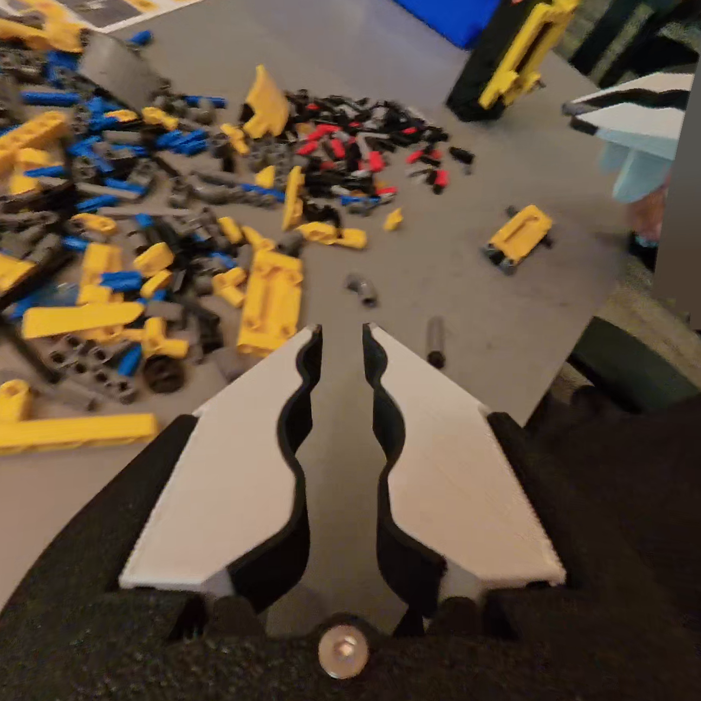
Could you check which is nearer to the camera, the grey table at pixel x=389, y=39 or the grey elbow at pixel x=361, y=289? grey elbow
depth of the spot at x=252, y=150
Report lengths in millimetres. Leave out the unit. 256
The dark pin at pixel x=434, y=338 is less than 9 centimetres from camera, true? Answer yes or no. no
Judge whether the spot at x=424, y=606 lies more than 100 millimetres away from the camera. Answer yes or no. no
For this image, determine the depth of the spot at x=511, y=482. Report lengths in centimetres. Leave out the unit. 7.8
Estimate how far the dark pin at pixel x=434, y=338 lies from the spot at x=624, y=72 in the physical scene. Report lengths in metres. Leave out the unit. 1.915
